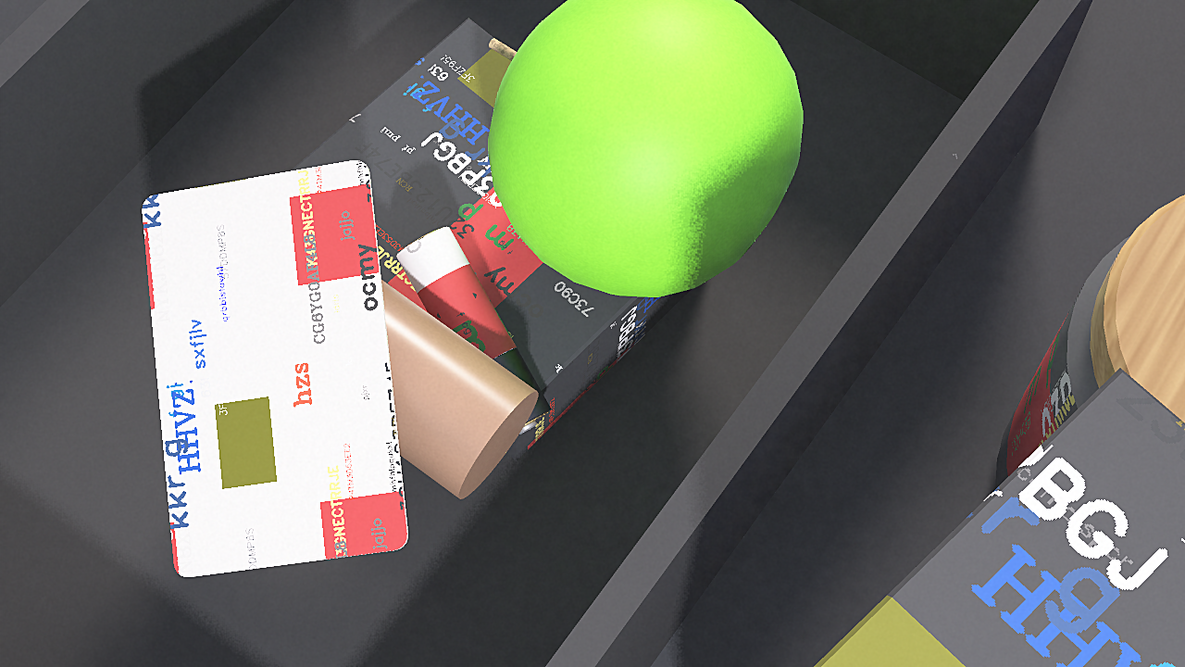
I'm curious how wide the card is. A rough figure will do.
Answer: 5 centimetres
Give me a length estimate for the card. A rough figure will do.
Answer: 9 centimetres
